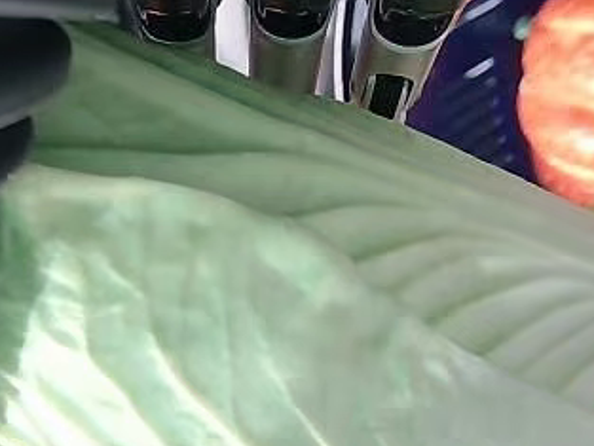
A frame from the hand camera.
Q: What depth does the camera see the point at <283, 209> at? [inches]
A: 3.6 inches
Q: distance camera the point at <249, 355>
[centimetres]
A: 8.9 centimetres
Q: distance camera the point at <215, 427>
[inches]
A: 3.5 inches
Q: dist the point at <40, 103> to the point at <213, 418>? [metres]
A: 0.052 metres
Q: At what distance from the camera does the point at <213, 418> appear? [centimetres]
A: 9.0 centimetres
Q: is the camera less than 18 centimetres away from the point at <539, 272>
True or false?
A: True
